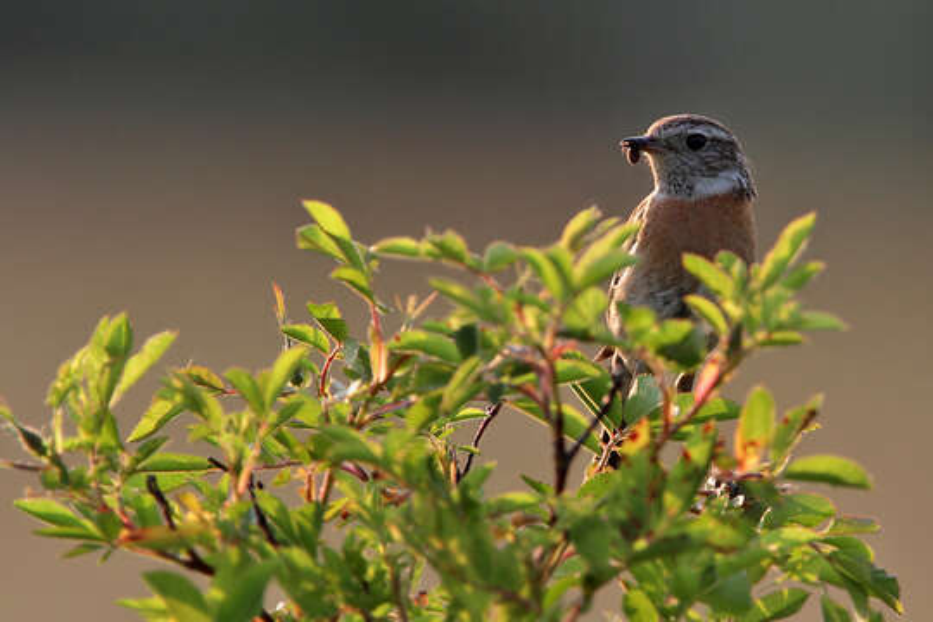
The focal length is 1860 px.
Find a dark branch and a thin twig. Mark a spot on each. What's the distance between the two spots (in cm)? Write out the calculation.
Dark branch: pixel (170, 522), depth ≈ 48.0 cm
Thin twig: pixel (596, 418), depth ≈ 46.7 cm
Gap across the image ≈ 11.3 cm
Depth gap = 48.0 − 46.7 = 1.3 cm
Total distance = √(gap across the image² + depth gap²) = √(11.3² + 1.3²) = 11.4 cm
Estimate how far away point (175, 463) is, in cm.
50.1
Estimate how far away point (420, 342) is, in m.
0.476
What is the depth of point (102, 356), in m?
0.481
